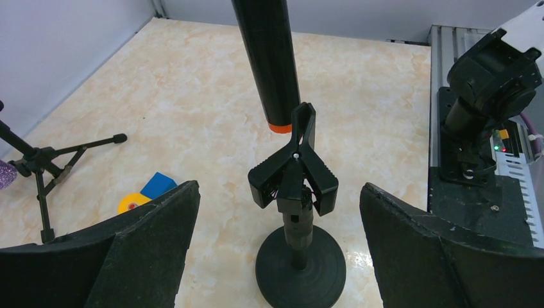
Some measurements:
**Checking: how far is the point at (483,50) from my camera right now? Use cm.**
33.3 centimeters

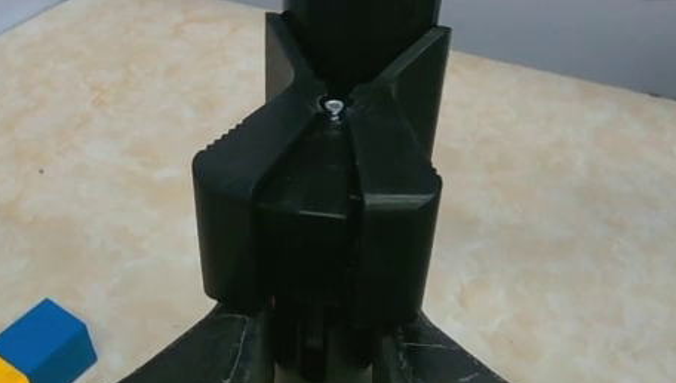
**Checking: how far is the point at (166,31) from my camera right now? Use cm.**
66.9 centimeters

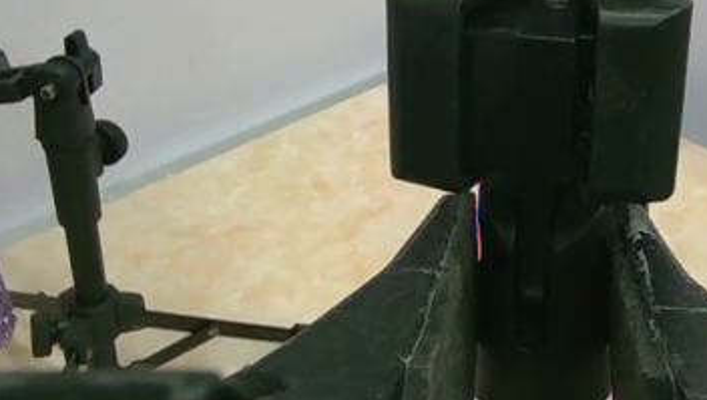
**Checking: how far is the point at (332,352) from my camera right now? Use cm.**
8.8 centimeters

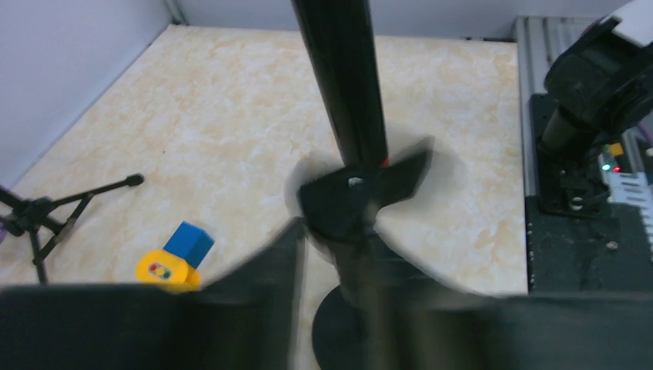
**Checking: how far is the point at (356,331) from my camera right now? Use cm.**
31.6 centimeters

